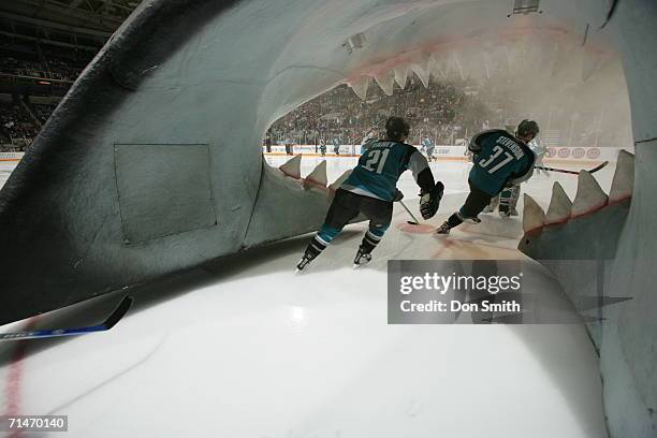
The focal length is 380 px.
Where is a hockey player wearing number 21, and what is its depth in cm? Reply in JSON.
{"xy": [377, 192], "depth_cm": 370.2}
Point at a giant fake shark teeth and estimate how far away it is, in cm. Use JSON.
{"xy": [623, 177], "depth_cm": 253.6}
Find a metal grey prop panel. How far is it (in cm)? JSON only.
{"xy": [163, 189], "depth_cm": 296.4}
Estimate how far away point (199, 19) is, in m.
2.297
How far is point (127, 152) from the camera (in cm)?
268.7
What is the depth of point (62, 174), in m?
2.454
